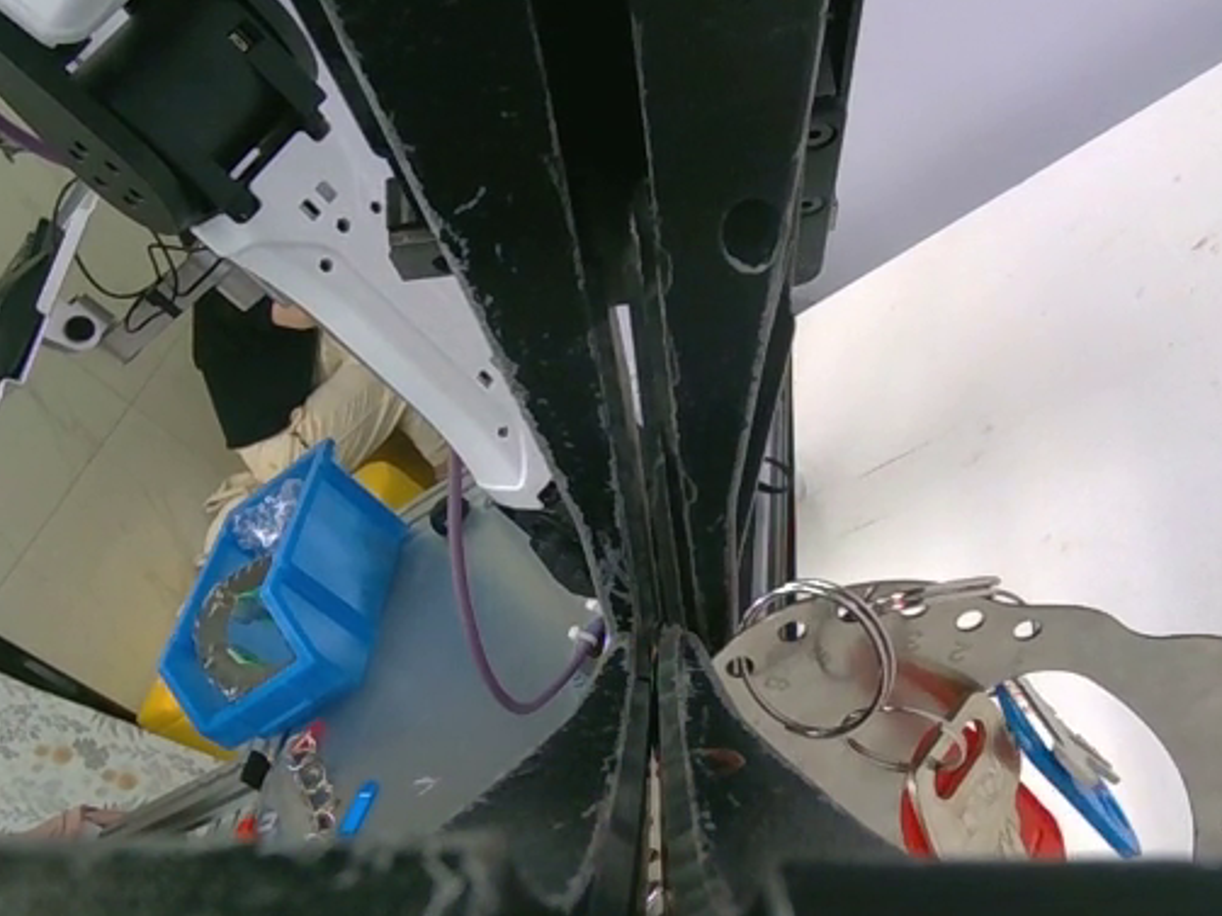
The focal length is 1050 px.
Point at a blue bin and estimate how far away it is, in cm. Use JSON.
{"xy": [341, 543], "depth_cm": 92.6}
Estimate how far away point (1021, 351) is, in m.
0.58
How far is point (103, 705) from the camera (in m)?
2.58
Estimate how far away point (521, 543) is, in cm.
84.0
